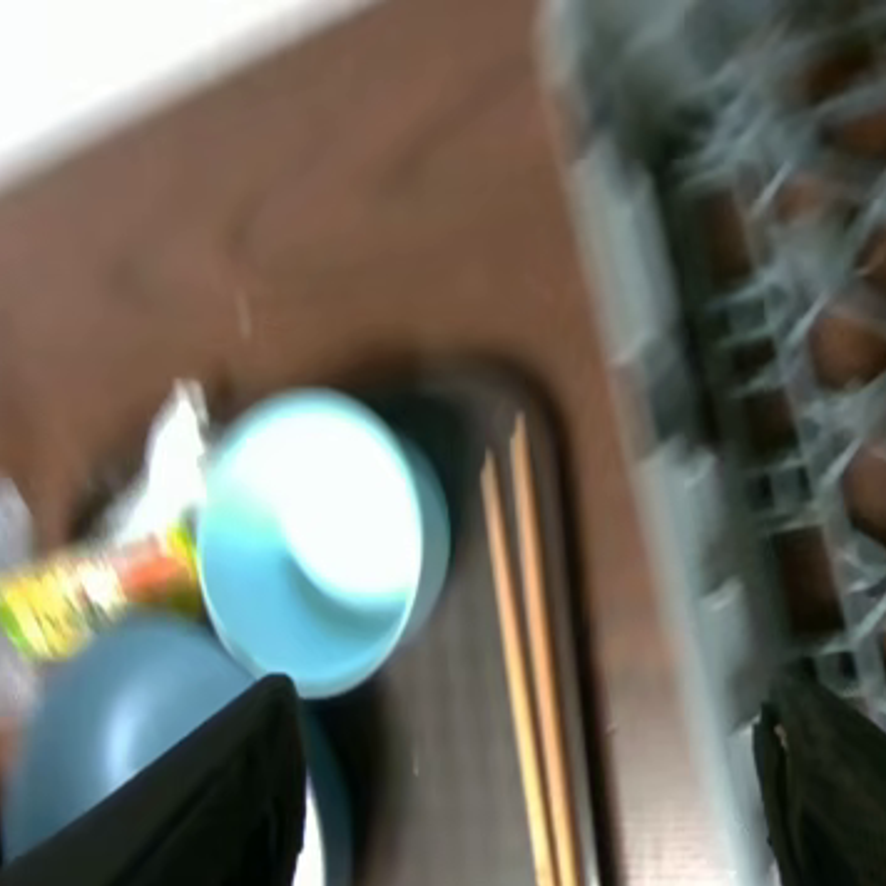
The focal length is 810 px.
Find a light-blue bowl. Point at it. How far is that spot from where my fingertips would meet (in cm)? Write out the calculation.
Where the fingertips would meet: pixel (516, 740), depth ~ 9.5 cm
Light-blue bowl: pixel (322, 518), depth ~ 38.7 cm
Ahead = object depth - fingertip depth = 38.7 - 9.5 = 29.2 cm
Right of the fingertips ~ -9.4 cm
Down from the fingertips ~ 0.1 cm
Total distance = sqrt(ahead**2 + right**2 + down**2) = sqrt(29.2**2 + (-9.4)**2 + 0.1**2) = 30.7 cm
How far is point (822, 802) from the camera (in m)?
0.076
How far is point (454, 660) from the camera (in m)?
0.362
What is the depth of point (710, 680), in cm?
22.1
